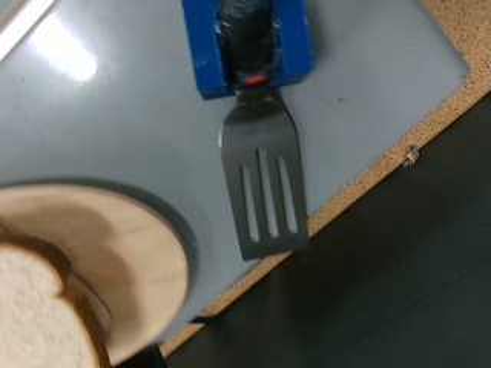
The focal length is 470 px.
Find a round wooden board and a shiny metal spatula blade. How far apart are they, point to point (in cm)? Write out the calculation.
Round wooden board: pixel (118, 243), depth ≈ 24.8 cm
Shiny metal spatula blade: pixel (261, 160), depth ≈ 25.7 cm
Gap across the image ≈ 8.7 cm
Depth gap = 25.7 − 24.8 = 0.9 cm
Total distance = √(gap across the image² + depth gap²) = √(8.7² + 0.9²) = 8.7 cm
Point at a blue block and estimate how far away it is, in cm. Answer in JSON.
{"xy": [295, 52], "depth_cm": 19.3}
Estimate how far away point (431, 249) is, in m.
0.411
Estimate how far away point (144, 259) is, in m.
0.254
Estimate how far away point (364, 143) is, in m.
0.262
